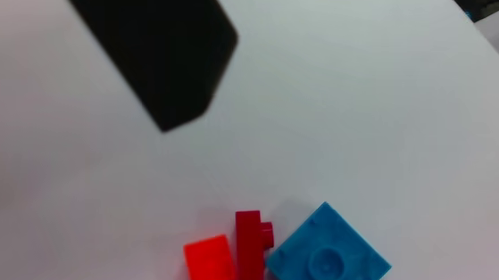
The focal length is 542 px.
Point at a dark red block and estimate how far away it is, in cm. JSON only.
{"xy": [253, 252], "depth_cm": 19.0}
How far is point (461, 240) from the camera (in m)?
0.203
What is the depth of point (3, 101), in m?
0.230
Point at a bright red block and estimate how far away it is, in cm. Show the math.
Location: (209, 263)
Edge pixels: (187, 268), (232, 258)
Apparent size = √((232 - 187)² + (268 - 258)²) = 46 px
Real size ≈ 1.6 cm
Depth = focal length · real size / apparent size = 542 · 1.6 / 46 = 18.9 cm
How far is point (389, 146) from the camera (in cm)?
21.8
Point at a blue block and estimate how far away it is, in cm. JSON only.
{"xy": [329, 264], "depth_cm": 19.3}
